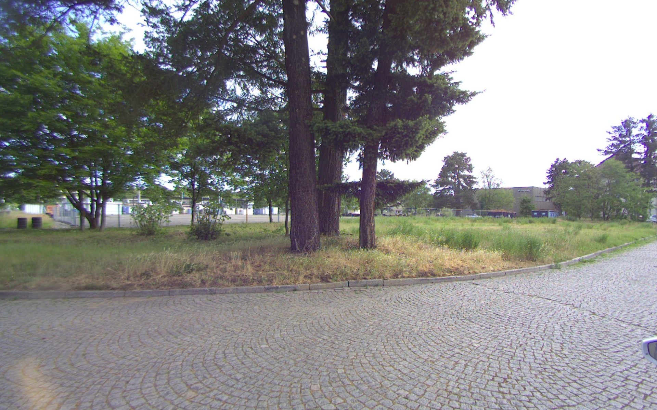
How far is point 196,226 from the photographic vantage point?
14.0 metres

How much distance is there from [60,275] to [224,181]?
2180 cm

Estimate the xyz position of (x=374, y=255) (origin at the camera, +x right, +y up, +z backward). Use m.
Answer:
(1.11, -1.15, -8.49)

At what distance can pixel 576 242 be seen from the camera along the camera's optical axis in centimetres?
1455

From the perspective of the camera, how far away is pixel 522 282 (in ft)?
25.0

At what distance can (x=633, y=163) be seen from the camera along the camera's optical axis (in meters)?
71.6

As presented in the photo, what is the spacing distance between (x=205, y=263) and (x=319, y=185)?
4435 millimetres

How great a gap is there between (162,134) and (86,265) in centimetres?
514

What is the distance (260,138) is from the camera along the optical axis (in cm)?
764

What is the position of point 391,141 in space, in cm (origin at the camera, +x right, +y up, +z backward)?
(146, 152, -813)

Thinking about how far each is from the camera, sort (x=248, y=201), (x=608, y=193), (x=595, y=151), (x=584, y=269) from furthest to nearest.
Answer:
1. (x=595, y=151)
2. (x=608, y=193)
3. (x=248, y=201)
4. (x=584, y=269)

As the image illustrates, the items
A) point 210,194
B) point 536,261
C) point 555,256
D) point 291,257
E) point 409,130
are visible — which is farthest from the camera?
point 210,194

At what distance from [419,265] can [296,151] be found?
4.20m

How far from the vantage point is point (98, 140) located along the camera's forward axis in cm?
1839

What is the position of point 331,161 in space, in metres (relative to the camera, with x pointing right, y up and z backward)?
(0.02, 1.59, -11.99)

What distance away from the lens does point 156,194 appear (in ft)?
70.6

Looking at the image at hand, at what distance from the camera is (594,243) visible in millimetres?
15145

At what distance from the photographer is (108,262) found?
8.06 meters

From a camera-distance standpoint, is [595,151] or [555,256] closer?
[555,256]

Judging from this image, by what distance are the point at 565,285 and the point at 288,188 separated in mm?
6605

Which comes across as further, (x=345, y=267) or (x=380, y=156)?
(x=380, y=156)

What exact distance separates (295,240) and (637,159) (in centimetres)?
9265

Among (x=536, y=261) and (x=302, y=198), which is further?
(x=536, y=261)
